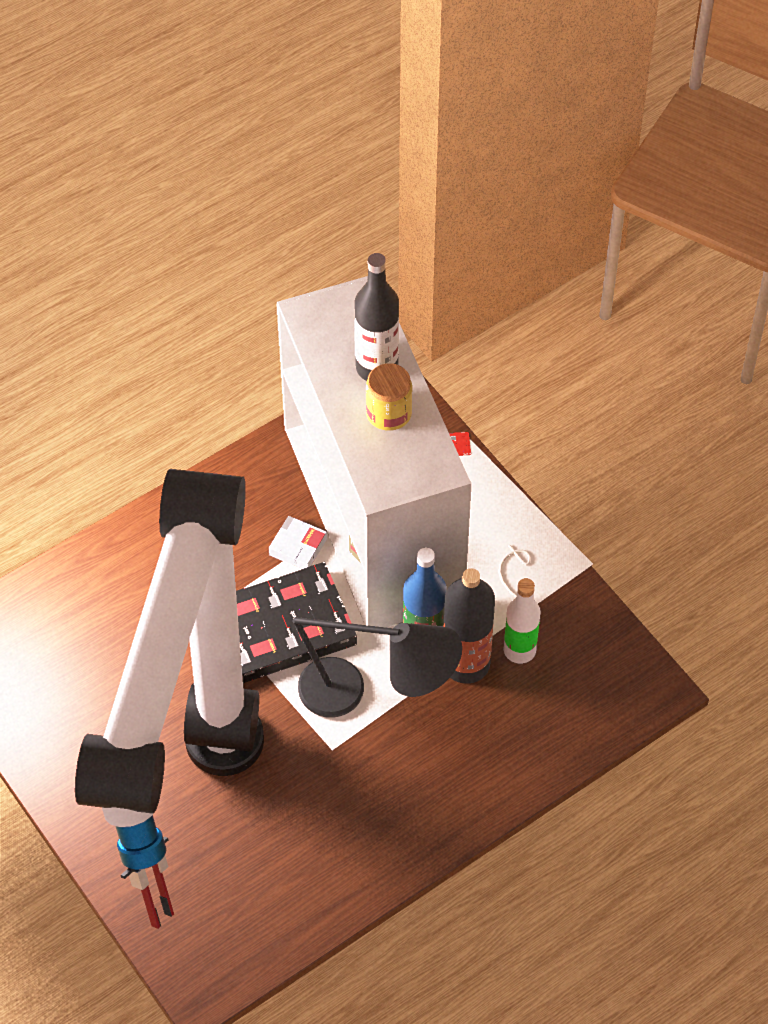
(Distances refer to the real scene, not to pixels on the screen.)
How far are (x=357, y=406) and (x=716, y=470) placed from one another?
1.639m

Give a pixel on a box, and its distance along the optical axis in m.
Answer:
(297, 543), 4.468 m

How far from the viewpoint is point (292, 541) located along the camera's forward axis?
14.666 ft

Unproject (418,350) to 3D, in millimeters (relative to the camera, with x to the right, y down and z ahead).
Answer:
(83, -390, 5770)

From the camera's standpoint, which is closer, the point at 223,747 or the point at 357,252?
the point at 223,747

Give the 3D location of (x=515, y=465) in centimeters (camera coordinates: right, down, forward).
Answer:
(30.8, -10.9, 559.3)

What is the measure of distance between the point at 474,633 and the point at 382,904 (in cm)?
49.6

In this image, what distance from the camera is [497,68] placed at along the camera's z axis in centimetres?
500.9

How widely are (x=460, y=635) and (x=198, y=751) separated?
50.9 cm

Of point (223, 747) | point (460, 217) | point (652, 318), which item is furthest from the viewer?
point (652, 318)

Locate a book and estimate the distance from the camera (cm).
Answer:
[276, 626], 436.4 cm

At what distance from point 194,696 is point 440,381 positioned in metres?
1.747

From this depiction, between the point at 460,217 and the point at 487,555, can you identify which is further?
the point at 460,217

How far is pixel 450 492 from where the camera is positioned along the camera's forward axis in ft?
13.408

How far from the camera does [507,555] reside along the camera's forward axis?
176.35 inches

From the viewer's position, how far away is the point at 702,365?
574.6cm

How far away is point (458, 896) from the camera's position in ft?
16.462

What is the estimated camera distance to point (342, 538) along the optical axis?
4498 millimetres

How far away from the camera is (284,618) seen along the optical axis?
437.3 centimetres
